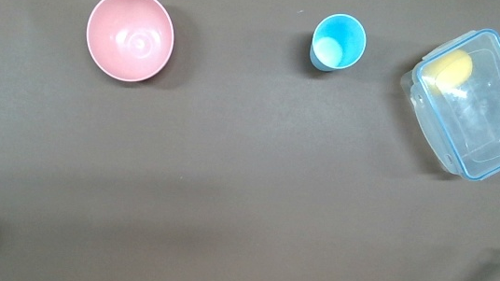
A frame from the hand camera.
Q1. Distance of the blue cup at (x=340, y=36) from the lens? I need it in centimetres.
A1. 56.5

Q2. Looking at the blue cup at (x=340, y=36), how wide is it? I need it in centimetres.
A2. 8.5

